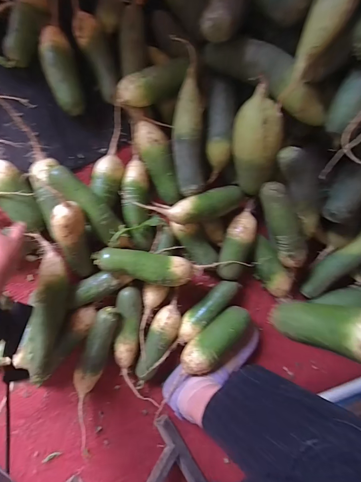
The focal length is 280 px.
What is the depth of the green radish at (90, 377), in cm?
57.0
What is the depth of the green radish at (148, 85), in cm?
52.0
